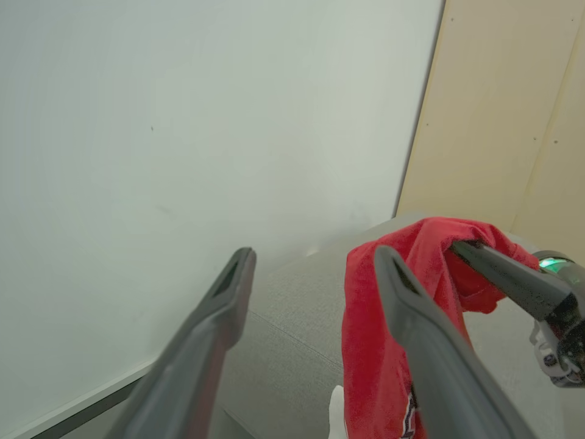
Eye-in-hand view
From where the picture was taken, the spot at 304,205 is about 41.5 in away.
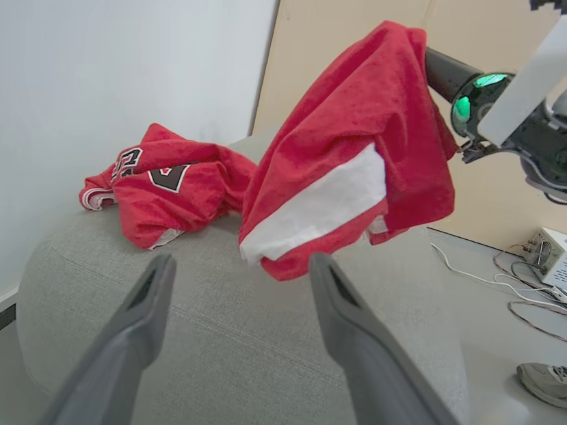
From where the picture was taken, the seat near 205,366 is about 12.7 in away.
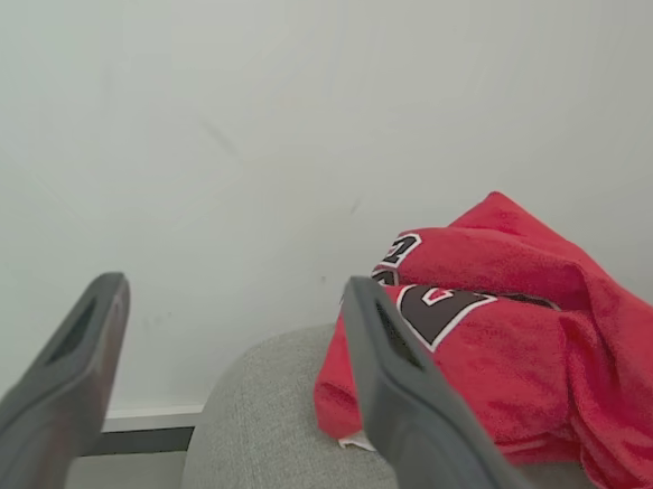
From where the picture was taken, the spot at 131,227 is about 22.7 in away.
